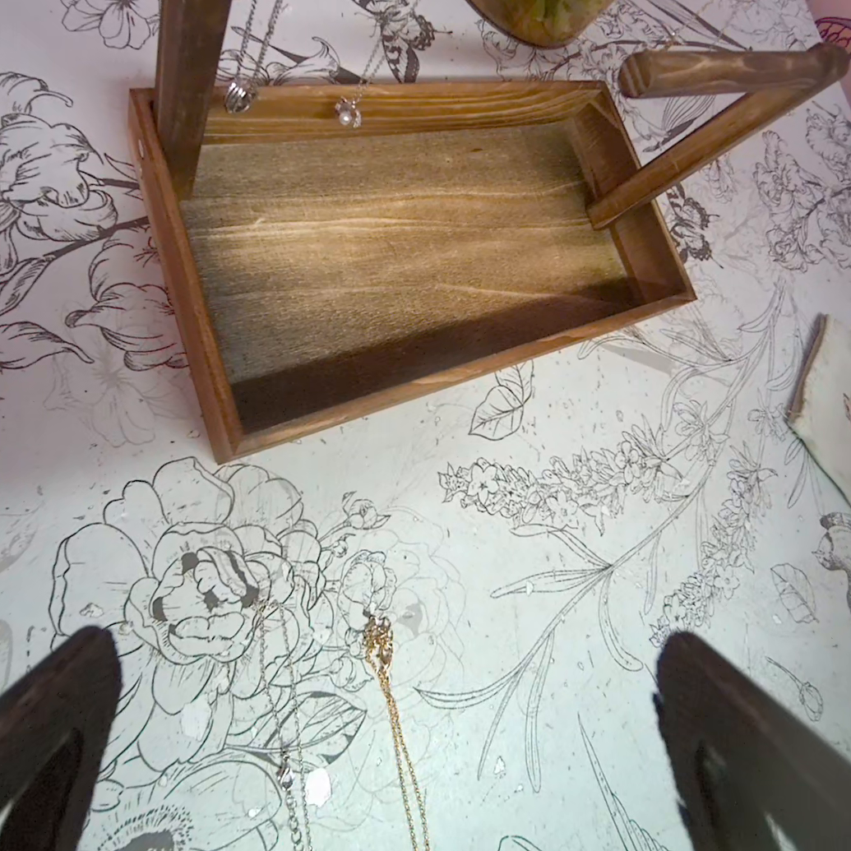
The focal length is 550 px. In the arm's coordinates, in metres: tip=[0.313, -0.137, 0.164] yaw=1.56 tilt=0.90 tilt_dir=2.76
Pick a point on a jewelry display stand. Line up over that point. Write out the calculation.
Jewelry display stand: at (390, 257)
Going straight down, the gripper lands at: (232, 606)
Offset right in the image ≈ 0.067 m
Offset up in the image ≈ 0.164 m
Image right, in the arm's axes = (cos(yaw), sin(yaw)) = (cos(1.56), sin(1.56)) = (0.011, 1.000)
Image up, in the arm's axes = (-sin(yaw), cos(yaw)) = (-1.000, 0.011)
Move = offset right * image right + offset up * image up = 0.067 * (0.011, 1.000) + 0.164 * (-1.000, 0.011) = (-0.163, 0.069) m
Target = tip + move = (0.313, -0.137) + (-0.163, 0.069) = (0.150, -0.068) m
Length of the move = sqrt((-0.163)^2 + 0.069^2) = 0.177 m
Lined up already (within 0.02 m)? 0.177 >= 0.02, so no
